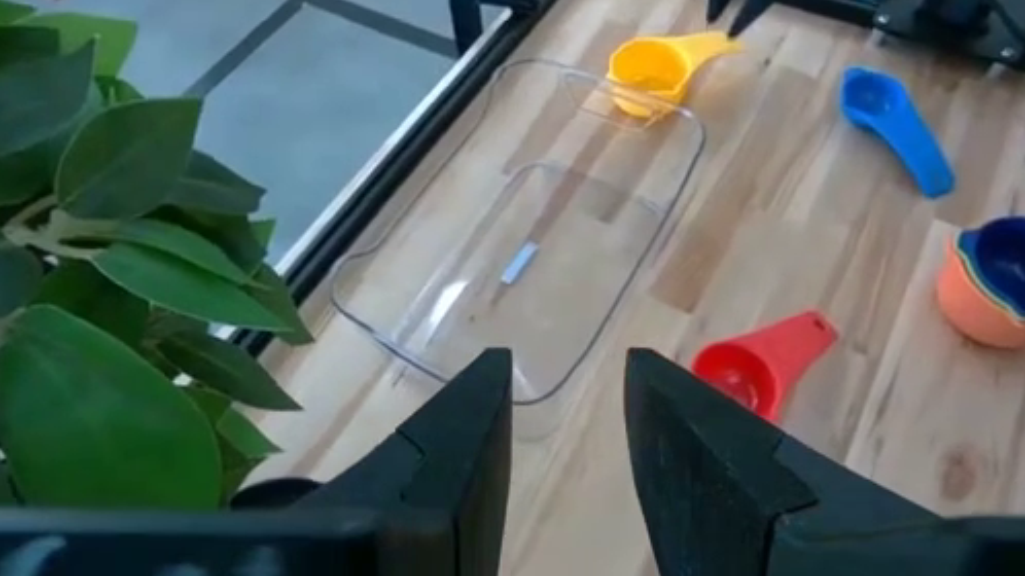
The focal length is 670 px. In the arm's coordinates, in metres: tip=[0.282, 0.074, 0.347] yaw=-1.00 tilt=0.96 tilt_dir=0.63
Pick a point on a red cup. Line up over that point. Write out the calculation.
Red cup: at (750, 365)
Spot straight below the gripper: below the image
Gap right in the image ≈ 0.123 m
Gap up in the image ≈ 0.161 m
Image right, in the arm's axes = (cos(yaw), sin(yaw)) = (cos(-1.00), sin(-1.00)) = (0.540, -0.841)
Image up, in the arm's axes = (-sin(yaw), cos(yaw)) = (0.841, 0.540)
Move = gap right × image right + gap up × image up = 0.123 × (0.540, -0.841) + 0.161 × (0.841, 0.540) = (0.202, -0.017) m
Target = tip + move = (0.282, 0.074) + (0.202, -0.017) = (0.484, 0.057) m
Length of the move = √(0.202² + (-0.017)²) = 0.203 m
Lined up before the move (within 0.02 m)? 0.203 ≥ 0.02, so no
